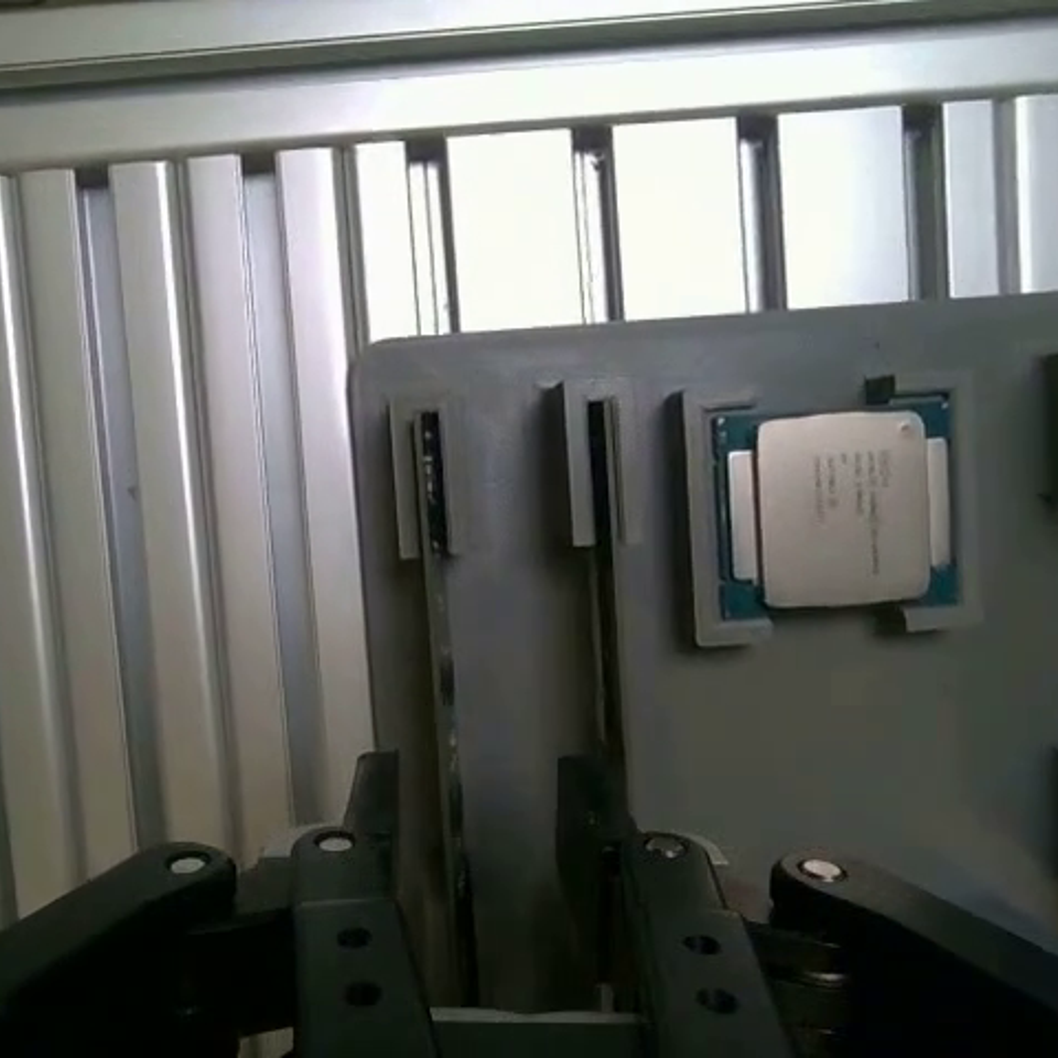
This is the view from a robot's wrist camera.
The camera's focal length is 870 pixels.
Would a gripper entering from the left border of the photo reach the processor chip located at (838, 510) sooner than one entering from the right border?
no
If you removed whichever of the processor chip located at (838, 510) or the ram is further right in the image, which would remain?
the ram
